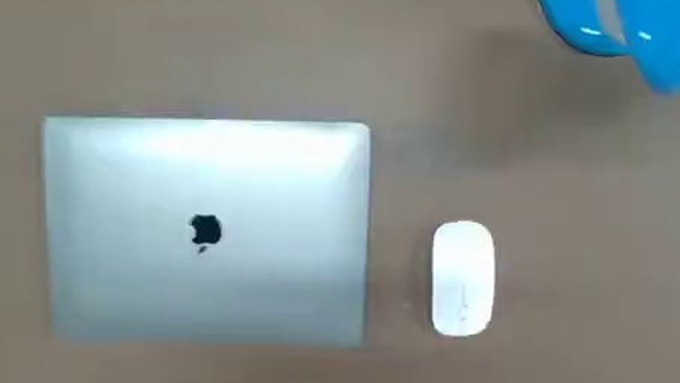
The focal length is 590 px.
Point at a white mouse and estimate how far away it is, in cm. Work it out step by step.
Location: (461, 279)
Opposite edges: (463, 220), (463, 336)
Apparent span = 336 − 220 = 116 px
Actual span ≈ 11.3 cm
Distance from the camera = focal length × actual span ÷ apparent span = 590 × 11.3 ÷ 116 = 57.5 cm
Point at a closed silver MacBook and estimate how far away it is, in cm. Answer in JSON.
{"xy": [207, 230], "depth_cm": 55.8}
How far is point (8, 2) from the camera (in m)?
0.530
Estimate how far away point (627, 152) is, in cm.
55.5
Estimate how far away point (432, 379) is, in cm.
58.9
